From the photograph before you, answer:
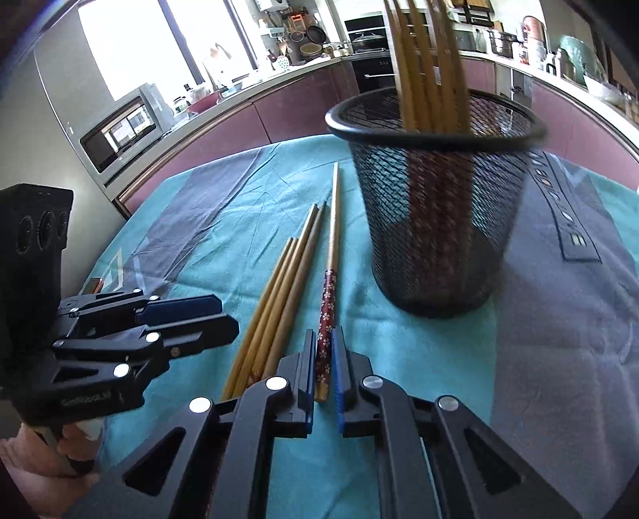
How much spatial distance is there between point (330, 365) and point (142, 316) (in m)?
0.122

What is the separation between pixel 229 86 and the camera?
1175 mm

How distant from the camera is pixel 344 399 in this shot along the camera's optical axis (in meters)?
0.072

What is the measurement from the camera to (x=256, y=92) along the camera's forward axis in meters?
0.870

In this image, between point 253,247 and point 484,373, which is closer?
point 484,373

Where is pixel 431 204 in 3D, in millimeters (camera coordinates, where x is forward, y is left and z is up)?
(71, -36, 23)

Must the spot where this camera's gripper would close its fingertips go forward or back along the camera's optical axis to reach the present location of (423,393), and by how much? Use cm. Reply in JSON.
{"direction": "back", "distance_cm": 3.1}

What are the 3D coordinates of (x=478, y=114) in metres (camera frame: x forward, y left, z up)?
(0.082, -0.078, 0.080)

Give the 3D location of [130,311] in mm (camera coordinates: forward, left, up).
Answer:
(126, 127, -24)

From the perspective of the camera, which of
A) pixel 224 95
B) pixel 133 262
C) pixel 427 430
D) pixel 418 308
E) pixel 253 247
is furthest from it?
pixel 224 95

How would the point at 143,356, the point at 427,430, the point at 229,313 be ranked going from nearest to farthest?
1. the point at 427,430
2. the point at 143,356
3. the point at 229,313

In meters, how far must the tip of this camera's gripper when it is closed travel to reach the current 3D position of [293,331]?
0.021

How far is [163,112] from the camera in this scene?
25.19 inches

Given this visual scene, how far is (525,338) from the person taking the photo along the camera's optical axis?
93mm

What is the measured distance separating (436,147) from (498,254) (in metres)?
0.068

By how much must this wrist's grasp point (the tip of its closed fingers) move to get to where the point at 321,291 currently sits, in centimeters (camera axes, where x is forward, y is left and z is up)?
(2.3, 0.1, 2.7)

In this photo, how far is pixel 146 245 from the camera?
281 millimetres

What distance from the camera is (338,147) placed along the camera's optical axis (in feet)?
0.839

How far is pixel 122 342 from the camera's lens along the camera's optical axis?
0.084 meters

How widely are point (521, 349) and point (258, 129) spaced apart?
1.165 meters

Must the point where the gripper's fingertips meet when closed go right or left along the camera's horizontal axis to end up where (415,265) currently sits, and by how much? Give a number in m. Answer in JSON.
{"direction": "right", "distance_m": 0.040}

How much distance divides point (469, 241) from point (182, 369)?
183 millimetres

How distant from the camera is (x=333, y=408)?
10.7 centimetres

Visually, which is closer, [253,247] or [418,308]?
[418,308]

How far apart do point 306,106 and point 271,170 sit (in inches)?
53.33

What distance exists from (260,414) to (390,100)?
0.147m

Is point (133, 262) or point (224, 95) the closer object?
point (133, 262)
